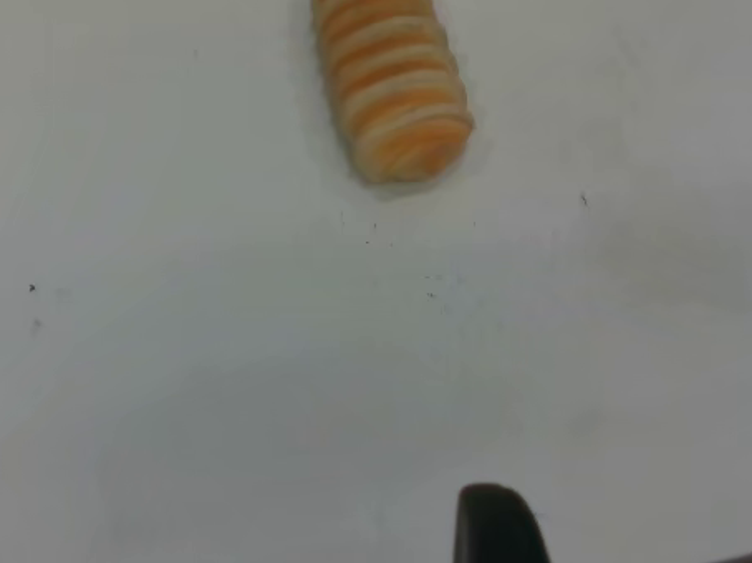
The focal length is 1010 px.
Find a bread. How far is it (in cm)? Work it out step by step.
Location: (398, 98)
Opposite edges: (326, 80), (446, 40)
Size in pixels = √((446 - 326)² + (80 - 40)²) = 126 px
Real size ≈ 6.3 cm
Distance = focal length × real size / size in pixels = 1010 × 6.3 / 126 = 50.5 cm
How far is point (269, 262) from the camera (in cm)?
49.6
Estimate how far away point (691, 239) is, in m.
0.486
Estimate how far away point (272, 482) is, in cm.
44.4
